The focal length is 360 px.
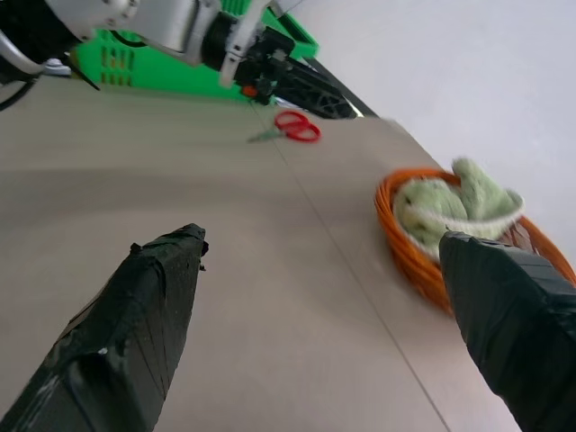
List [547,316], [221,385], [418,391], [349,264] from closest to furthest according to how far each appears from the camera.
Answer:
[547,316], [221,385], [418,391], [349,264]

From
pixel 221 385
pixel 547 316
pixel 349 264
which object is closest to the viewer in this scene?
pixel 547 316

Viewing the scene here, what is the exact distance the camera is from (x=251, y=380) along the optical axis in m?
0.29

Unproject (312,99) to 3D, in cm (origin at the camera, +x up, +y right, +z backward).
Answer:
(10.9, 2.5, -32.6)

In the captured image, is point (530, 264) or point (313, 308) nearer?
point (530, 264)

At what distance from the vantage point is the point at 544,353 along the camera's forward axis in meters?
0.06

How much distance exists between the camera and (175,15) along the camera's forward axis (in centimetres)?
27.9

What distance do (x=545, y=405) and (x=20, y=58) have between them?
0.35 metres

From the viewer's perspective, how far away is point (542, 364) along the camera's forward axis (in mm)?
62

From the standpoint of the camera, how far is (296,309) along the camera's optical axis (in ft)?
1.15

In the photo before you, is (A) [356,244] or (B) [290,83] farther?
(A) [356,244]

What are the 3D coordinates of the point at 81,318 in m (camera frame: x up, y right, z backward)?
(-0.018, -0.036, -0.061)

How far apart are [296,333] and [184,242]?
0.27 m

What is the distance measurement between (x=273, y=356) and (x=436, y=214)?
25.9cm

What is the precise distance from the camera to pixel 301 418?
0.908 ft

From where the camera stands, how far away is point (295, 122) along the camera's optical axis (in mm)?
627

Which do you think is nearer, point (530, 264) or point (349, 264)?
point (530, 264)

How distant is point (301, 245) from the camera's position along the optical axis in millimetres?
415

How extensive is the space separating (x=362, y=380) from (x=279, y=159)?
12.96 inches

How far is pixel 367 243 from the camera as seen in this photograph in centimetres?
45.3

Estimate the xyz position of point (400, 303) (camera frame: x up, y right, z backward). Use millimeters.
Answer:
(-98, 128, -396)

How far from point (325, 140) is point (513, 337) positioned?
0.58m
